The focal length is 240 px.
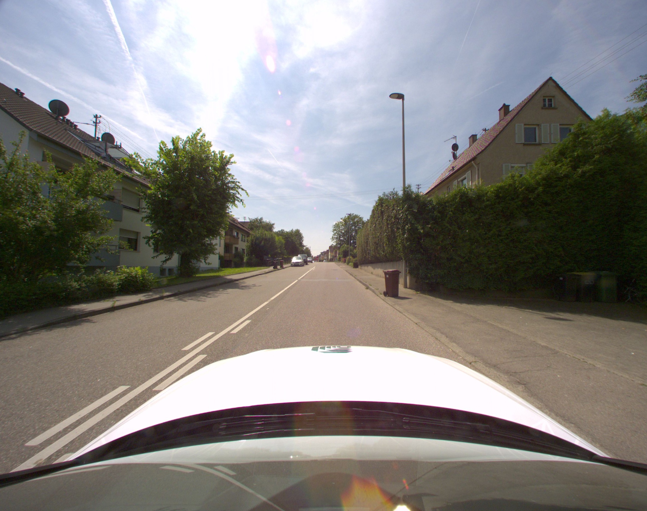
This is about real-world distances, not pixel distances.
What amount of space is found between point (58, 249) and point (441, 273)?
1240 cm

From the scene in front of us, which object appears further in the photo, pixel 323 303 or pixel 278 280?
pixel 278 280

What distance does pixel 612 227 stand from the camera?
8826 millimetres

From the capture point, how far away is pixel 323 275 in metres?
19.7

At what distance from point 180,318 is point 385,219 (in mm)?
9141

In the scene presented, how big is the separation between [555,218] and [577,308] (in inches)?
135

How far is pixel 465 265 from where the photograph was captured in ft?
30.6

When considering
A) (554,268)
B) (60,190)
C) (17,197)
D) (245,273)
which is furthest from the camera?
(245,273)

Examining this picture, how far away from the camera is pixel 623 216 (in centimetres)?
861

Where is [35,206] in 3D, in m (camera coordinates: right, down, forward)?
(-8.26, -1.33, 6.82)

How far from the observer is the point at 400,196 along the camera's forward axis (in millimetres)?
9874

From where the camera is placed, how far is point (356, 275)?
17.4 m

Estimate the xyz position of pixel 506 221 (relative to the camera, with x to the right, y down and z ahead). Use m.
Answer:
(6.77, -1.23, 9.19)

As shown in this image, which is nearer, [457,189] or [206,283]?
[457,189]

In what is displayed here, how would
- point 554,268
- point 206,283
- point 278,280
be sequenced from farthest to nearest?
point 278,280 → point 206,283 → point 554,268

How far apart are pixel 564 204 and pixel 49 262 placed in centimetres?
1760

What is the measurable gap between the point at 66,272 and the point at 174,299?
4.38m

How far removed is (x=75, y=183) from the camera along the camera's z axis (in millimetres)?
7432

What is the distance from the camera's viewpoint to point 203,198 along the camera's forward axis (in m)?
14.7

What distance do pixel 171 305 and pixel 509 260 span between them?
39.2 feet

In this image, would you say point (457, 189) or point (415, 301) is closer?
point (415, 301)

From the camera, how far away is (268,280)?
15387 millimetres

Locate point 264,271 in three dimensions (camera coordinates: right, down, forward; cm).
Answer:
(-599, 166, 2275)
